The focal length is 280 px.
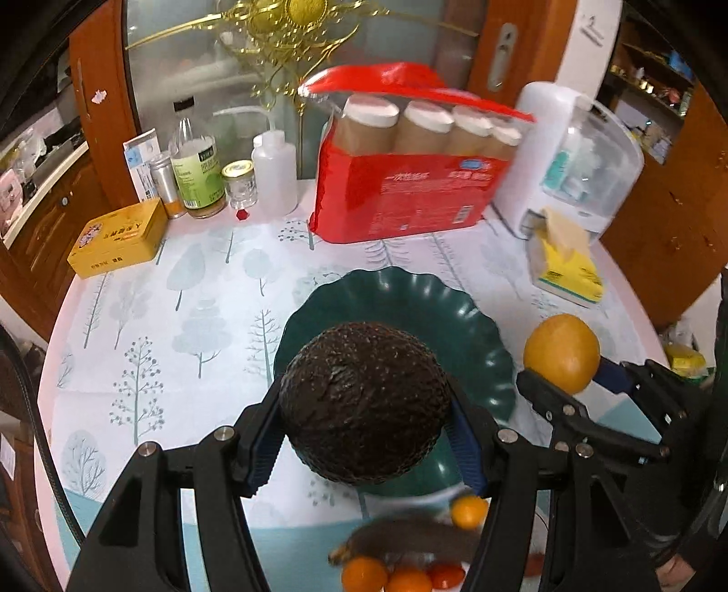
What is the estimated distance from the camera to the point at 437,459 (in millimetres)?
225

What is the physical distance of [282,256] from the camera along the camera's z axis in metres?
0.352

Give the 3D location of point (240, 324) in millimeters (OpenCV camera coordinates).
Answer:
(-135, 18, 289)

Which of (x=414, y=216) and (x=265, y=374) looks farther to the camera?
(x=414, y=216)

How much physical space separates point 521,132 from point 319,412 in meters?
0.451

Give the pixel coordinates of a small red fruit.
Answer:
(446,575)

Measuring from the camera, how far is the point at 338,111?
0.709ft

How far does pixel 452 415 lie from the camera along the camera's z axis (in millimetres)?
93

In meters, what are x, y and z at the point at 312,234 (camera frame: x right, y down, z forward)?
(-0.070, -0.105, 0.381)

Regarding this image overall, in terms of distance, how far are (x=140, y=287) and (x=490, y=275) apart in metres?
0.502

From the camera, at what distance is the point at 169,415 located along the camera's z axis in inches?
8.63

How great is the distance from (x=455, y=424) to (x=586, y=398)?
341 mm

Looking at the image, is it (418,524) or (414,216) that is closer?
(418,524)

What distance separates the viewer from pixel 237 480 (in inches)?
2.37

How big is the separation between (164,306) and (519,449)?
372 mm

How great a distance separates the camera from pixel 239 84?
1.045 ft

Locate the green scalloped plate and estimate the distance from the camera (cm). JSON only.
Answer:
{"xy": [455, 319], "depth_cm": 31.0}

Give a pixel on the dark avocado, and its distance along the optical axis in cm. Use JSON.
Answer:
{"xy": [364, 403], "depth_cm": 7.7}

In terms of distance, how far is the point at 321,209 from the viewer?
328 millimetres

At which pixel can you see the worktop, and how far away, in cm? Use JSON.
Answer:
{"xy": [182, 296], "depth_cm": 29.9}

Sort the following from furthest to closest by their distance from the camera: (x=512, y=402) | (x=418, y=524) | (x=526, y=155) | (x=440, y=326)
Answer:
(x=526, y=155)
(x=440, y=326)
(x=512, y=402)
(x=418, y=524)
